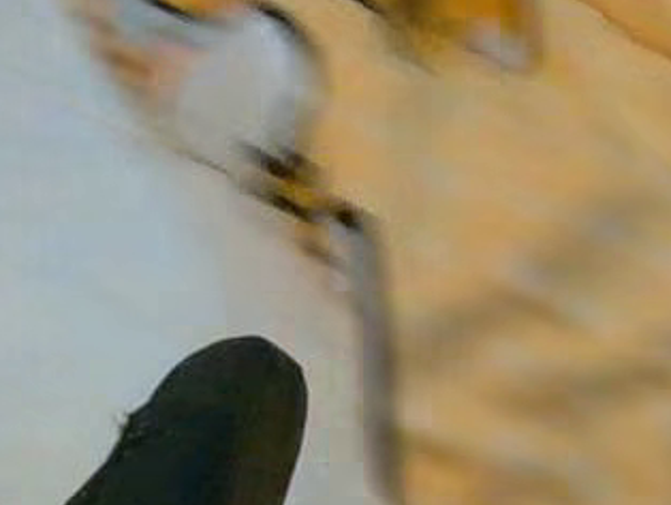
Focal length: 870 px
Prompt: Less than 20 centimetres between the lens and the spot at (571, 429)?
Response: No.

Prompt: distance camera the spot at (578, 364)
(Unit: centimetres) Number only.
Response: 25.2

Prompt: i need the depth for the spot at (554, 3)
(Unit: centimetres) Number only.
Response: 34.6

Prompt: Depth of the spot at (381, 268) from the viewer? (Unit: centimetres) Number only.
Response: 26.6

Prompt: Straight-line distance, the spot at (618, 13) to the spot at (571, 429)? (Unit: centimetres) Number only.
Response: 16.5

Prompt: Estimate the camera's range to the spot at (308, 118). (Unit: centimetres) Number only.
Response: 30.7

Prompt: the camera and the spot at (618, 13) more than 80 centimetres apart?
Response: No.

Prompt: please estimate depth for the spot at (637, 170)
(Unit: centimetres) Number only.
Response: 27.7

